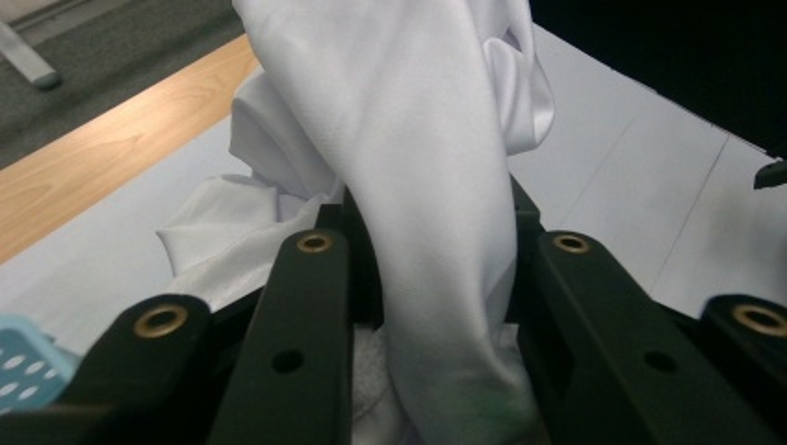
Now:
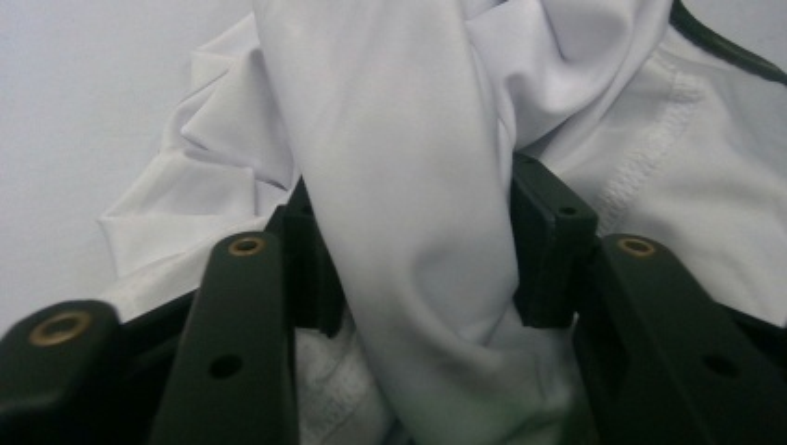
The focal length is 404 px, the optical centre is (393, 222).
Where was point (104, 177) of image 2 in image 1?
hidden
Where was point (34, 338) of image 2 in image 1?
on the gripper
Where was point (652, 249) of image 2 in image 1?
on the gripper
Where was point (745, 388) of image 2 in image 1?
on the gripper
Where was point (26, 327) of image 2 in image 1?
on the gripper
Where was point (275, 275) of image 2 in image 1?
on the gripper
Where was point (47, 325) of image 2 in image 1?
on the gripper
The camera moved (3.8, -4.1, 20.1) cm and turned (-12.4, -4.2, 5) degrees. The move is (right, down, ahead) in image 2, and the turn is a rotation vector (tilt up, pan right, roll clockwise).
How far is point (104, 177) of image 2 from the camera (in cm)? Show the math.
In image 1: hidden, so can't triangulate
Depth by eye ≈ 12.8 cm
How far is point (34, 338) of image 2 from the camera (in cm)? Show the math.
In image 1: it moves with the camera, so can't triangulate
Depth by eye ≈ 5.7 cm
